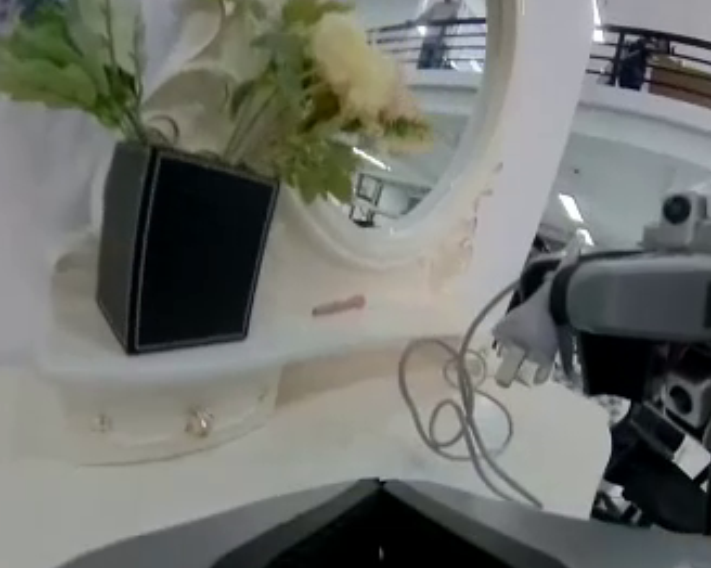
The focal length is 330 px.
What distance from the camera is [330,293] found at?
17.61 inches

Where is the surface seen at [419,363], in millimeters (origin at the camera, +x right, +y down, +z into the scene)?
(105, 130, 520)

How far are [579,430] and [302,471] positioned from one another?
523mm

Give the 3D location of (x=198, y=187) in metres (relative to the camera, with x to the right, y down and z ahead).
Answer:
(-0.089, -0.055, 0.176)

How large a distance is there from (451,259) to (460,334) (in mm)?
189

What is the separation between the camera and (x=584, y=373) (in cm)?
13.8

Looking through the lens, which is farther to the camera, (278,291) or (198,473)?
(278,291)

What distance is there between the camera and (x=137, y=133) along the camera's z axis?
7.59 inches

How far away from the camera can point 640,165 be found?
2.514 m

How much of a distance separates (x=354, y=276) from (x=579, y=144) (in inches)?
141.71

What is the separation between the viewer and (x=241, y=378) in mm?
246

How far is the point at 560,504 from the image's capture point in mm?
278

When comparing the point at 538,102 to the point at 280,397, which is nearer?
the point at 280,397

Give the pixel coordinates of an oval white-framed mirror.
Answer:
(415, 57)

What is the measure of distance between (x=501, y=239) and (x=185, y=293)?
0.820 metres

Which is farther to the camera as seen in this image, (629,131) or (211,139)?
(629,131)

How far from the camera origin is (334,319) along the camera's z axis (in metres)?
0.373

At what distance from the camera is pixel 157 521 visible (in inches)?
6.48
